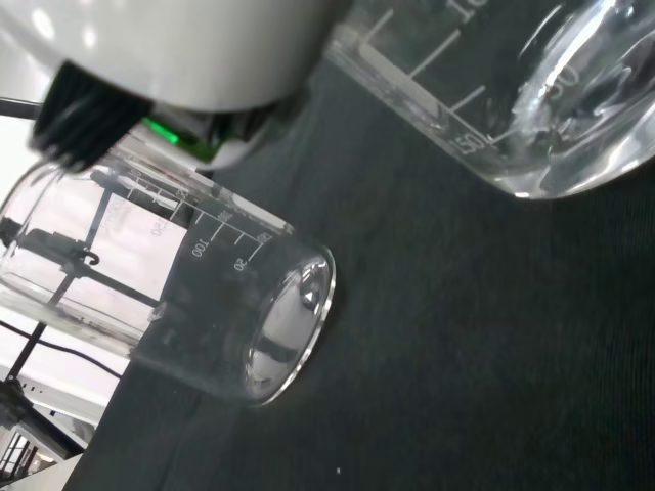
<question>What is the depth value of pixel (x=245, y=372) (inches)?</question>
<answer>8.0 in.</answer>
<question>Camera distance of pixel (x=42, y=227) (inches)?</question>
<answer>6.7 in.</answer>
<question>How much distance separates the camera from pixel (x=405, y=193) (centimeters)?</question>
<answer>19.0 cm.</answer>
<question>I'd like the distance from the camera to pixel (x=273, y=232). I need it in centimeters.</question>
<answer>21.0 cm.</answer>
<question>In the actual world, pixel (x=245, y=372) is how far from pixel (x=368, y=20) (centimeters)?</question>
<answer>13.5 cm.</answer>
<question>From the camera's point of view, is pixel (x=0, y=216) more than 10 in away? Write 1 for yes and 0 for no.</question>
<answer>0</answer>
